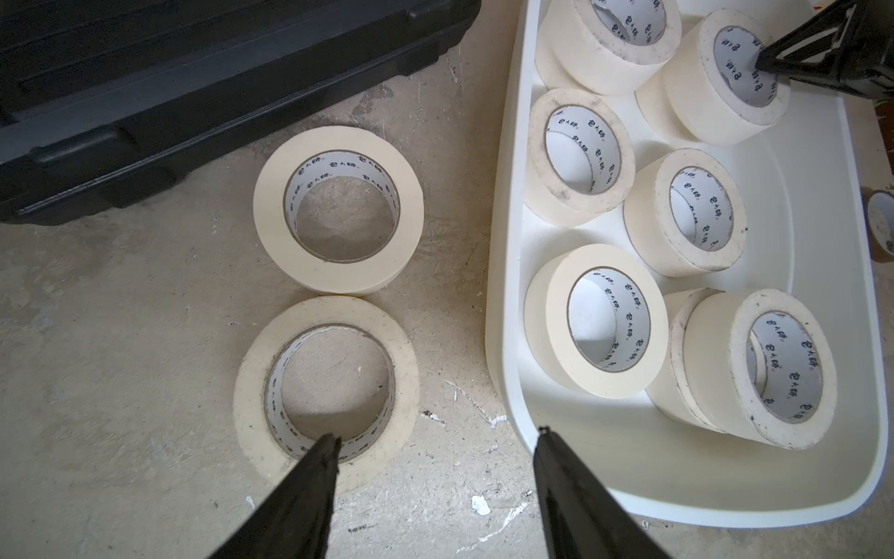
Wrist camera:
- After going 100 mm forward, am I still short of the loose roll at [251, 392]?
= No
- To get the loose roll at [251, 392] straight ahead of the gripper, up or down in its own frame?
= Down
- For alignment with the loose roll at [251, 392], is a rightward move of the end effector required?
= No
